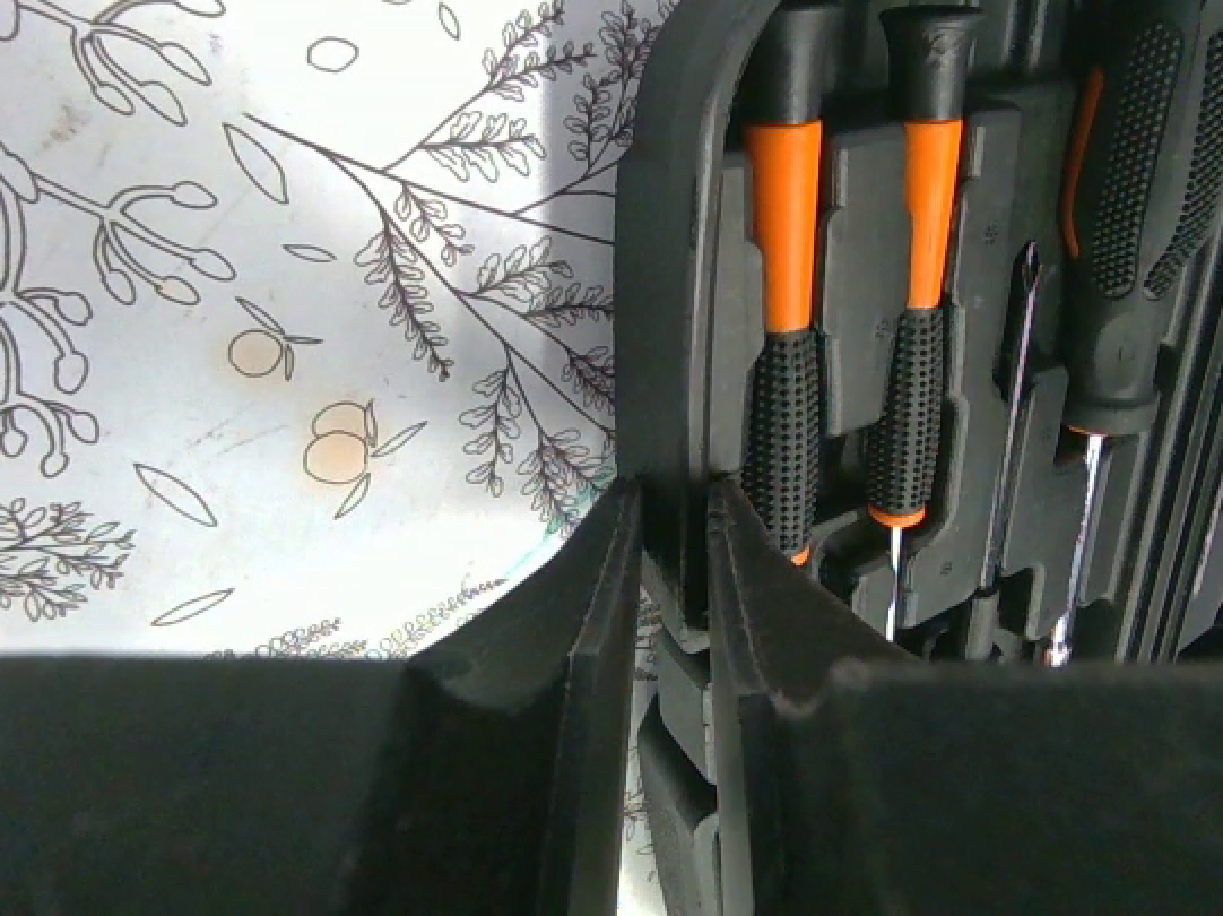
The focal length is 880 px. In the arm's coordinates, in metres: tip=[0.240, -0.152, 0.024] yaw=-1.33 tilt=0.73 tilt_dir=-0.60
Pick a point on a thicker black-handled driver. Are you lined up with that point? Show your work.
Thicker black-handled driver: pixel (1151, 102)
Where the gripper would land if lowered vertically: (625, 459)
Error right in the picture ≈ 0.093 m
Error up in the picture ≈ 0.062 m
Picture right, in the arm's axes = (cos(yaw), sin(yaw)) = (cos(-1.33), sin(-1.33)) = (0.238, -0.971)
Picture up, in the arm's axes = (-sin(yaw), cos(yaw)) = (0.971, 0.238)
Move = error right * picture right + error up * picture up = 0.093 * (0.238, -0.971) + 0.062 * (0.971, 0.238) = (0.082, -0.076) m
Goal = tip + move = (0.240, -0.152) + (0.082, -0.076) = (0.322, -0.228) m
Distance to move = sqrt(0.082^2 + (-0.076)^2) = 0.112 m
Lined up (within 0.02 m)? 0.112 >= 0.02, so no
